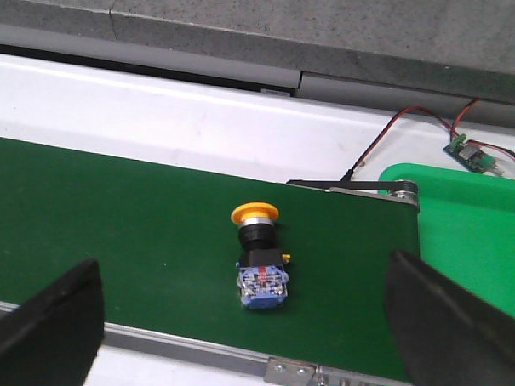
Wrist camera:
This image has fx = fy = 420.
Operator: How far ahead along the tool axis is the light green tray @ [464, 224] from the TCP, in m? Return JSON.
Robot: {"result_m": 0.292}
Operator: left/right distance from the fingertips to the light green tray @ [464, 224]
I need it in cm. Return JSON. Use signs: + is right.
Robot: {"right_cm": 22.5}
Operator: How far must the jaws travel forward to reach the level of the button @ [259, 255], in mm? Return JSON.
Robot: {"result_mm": 168}
